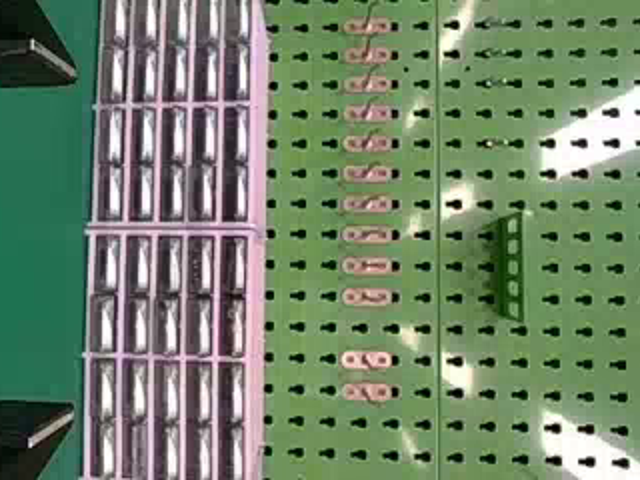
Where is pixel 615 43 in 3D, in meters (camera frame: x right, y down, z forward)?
(0.471, -0.316, 0.731)

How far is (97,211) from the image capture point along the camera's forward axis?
549 millimetres

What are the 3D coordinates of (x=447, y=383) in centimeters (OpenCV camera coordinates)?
(19.6, 22.4, 68.9)

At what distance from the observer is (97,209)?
1.802 ft

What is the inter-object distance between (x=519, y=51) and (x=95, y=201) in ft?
2.279

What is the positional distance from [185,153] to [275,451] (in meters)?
0.479

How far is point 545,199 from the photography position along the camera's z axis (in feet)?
2.335

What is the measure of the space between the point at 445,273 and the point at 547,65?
14.81 inches

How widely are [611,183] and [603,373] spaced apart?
0.296 meters

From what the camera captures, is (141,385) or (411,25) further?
(411,25)

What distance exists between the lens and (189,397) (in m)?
0.534

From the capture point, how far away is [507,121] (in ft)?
2.362

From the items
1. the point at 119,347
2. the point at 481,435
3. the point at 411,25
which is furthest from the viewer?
the point at 411,25

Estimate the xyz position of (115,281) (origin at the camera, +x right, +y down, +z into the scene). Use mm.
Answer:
(-266, 53, 538)

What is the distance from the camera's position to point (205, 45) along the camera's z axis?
562 mm

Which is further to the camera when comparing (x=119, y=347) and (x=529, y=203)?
(x=529, y=203)

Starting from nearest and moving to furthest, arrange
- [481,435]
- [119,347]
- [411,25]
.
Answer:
1. [119,347]
2. [481,435]
3. [411,25]

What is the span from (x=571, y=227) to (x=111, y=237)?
687 mm

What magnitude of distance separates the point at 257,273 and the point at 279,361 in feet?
0.546

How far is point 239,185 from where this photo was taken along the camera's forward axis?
21.77 inches

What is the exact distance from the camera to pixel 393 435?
0.682 metres

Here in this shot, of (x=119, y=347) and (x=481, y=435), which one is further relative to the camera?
(x=481, y=435)

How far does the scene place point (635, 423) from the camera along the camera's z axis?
68.9cm
